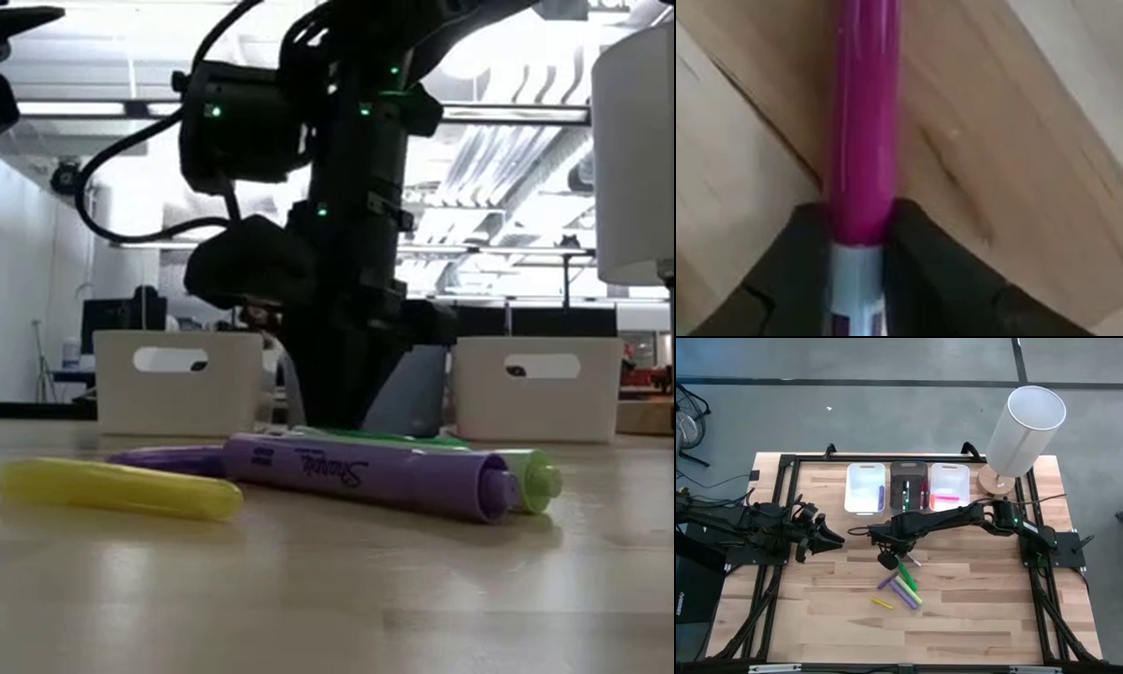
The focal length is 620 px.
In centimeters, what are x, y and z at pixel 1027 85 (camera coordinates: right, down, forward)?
(1.5, -1.0, 7.9)

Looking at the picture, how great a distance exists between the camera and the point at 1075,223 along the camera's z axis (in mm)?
88

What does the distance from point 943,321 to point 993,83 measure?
0.095 ft

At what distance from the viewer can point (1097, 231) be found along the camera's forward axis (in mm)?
89

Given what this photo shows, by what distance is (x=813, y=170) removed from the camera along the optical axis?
0.081m

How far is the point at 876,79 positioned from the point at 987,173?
0.019m

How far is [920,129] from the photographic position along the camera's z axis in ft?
0.263

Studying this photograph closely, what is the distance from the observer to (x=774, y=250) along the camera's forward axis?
0.081 metres

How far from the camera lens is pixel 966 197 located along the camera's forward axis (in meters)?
0.085

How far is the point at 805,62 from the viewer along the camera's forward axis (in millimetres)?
75

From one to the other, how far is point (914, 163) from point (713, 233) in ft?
0.094

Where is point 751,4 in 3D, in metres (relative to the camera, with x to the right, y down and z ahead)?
(-0.018, -0.019, 0.071)

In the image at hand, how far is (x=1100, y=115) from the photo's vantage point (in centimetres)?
8.2

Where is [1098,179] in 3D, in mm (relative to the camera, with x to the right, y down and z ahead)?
(25, 1, 86)

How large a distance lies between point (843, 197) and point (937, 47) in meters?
0.023

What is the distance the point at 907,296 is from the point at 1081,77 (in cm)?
3.5

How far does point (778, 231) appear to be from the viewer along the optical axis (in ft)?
0.274

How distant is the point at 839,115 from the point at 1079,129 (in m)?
0.030
